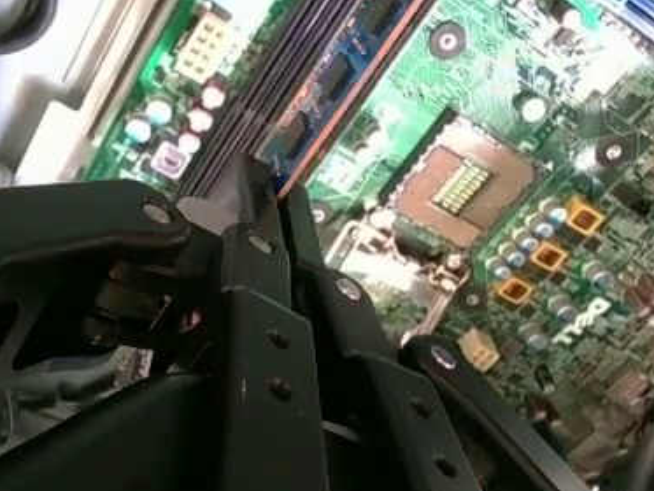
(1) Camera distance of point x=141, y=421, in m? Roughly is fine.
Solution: Somewhere near 0.08 m.
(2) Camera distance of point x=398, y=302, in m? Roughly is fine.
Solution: Somewhere near 0.28 m.
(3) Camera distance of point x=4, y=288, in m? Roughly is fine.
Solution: Somewhere near 0.08 m.
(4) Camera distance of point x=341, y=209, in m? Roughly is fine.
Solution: Somewhere near 0.26 m.
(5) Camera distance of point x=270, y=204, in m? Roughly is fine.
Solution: Somewhere near 0.14 m.
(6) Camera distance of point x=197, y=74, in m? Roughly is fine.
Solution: Somewhere near 0.21 m.
